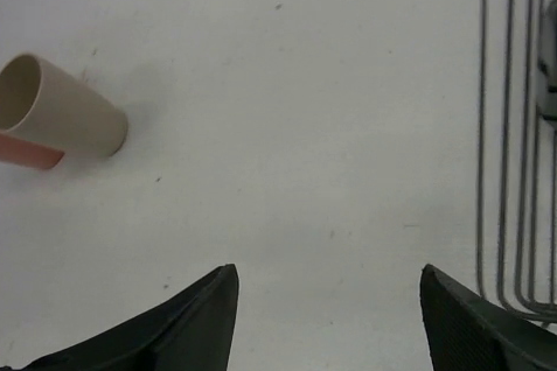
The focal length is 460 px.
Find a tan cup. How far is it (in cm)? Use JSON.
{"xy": [42, 106], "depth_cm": 39.2}
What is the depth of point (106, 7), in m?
0.55
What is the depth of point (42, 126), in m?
0.40
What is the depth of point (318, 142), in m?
0.38
